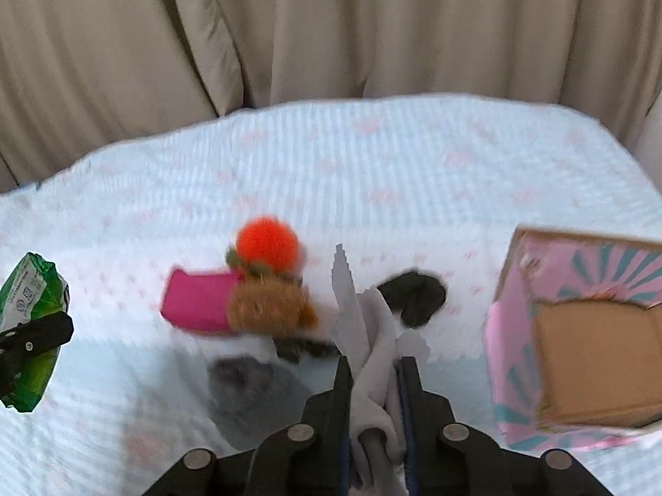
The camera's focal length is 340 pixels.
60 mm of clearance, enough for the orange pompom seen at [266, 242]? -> no
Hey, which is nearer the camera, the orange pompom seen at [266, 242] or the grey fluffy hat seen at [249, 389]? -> the grey fluffy hat
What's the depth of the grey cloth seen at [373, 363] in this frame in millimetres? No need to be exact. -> approximately 106 mm
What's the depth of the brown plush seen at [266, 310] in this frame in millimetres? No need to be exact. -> approximately 249 mm
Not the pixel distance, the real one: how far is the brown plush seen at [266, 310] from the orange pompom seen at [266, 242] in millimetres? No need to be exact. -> approximately 98 mm
